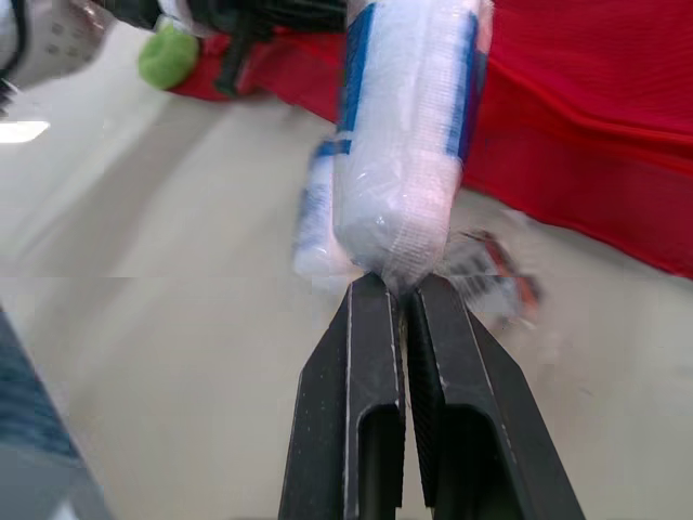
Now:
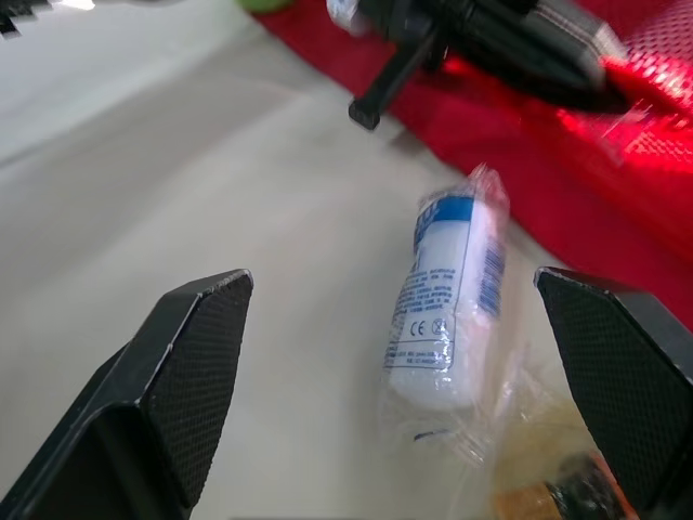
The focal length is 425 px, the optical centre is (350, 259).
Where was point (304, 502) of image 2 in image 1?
[261, 373]
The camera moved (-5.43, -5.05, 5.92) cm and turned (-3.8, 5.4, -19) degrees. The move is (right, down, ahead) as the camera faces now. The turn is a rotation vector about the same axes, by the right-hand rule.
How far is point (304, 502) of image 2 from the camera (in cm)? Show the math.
Match in image 1: (261, 373)
Lens distortion: small
Without the rotation = (261, 373) rotated by (3.8, -5.4, 19) degrees = (192, 304)
Parallax in y = 304 - 502 = -198 px
Pixels from centre = 304 - 259 = 45 px
Depth = (focal length * move down - pixels from centre * move ahead) / parallax = (425 * (-5.05) - 45 * 5.92) / (-198) = (-2146.25 - 266.4) / (-198) = -2412.65 / (-198) = 12.2 cm
